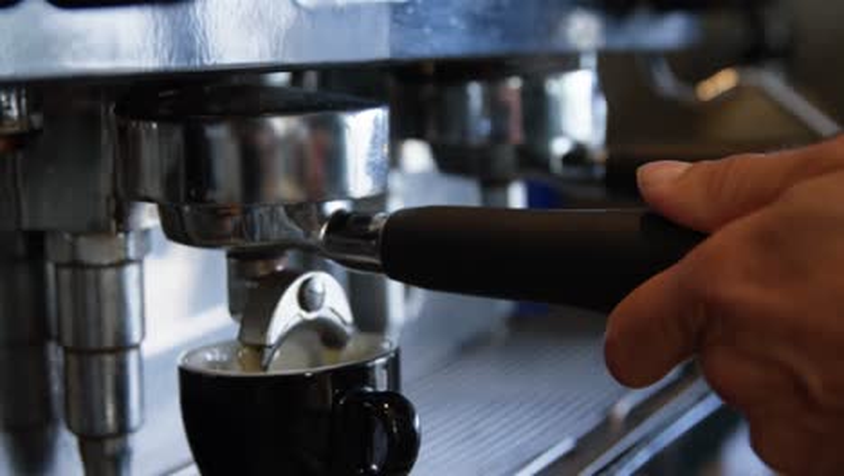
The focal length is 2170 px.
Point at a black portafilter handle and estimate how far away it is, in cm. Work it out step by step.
Position in the image: (514, 251)
Edge pixels: (327, 244), (684, 255)
Span in the image = √((684 - 327)² + (255 - 244)²) = 357 px
Real span ≈ 10.0 cm
Distance = focal length × real span / span in the image = 2170 × 10.0 / 357 = 60.8 cm
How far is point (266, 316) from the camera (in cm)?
70.9
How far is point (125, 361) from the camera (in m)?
0.743
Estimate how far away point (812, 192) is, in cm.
54.1
